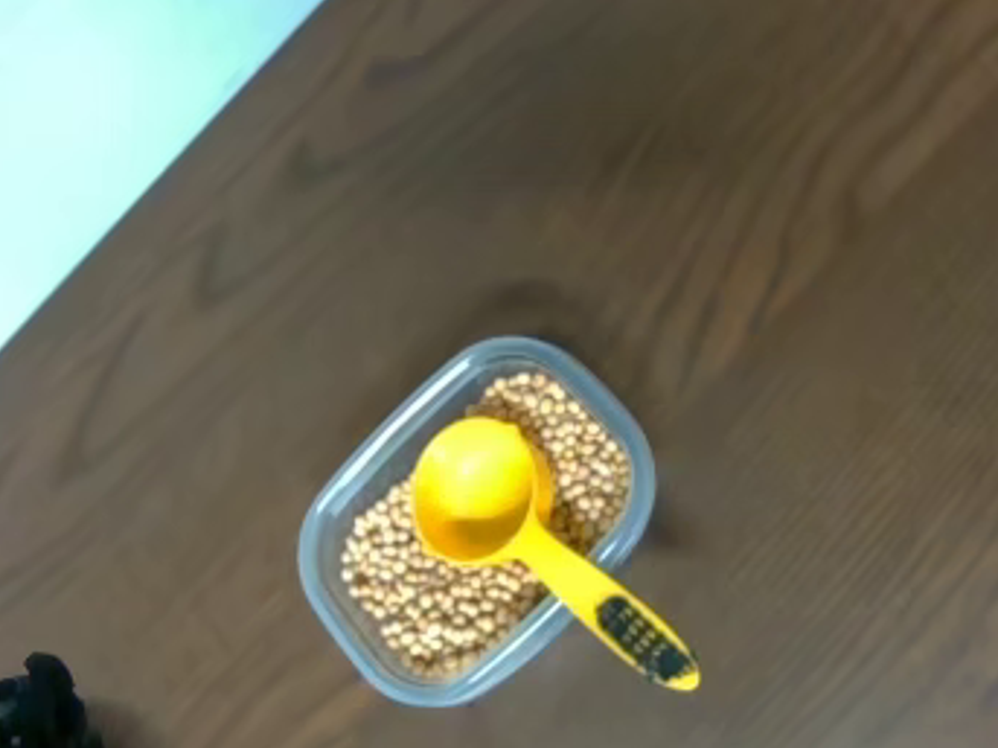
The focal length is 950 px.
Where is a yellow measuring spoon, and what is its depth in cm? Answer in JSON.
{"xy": [484, 490], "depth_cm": 43.0}
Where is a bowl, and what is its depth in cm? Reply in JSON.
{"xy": [496, 359], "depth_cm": 43.0}
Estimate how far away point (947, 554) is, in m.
0.414
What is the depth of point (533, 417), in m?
0.437
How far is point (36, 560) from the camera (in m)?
0.564
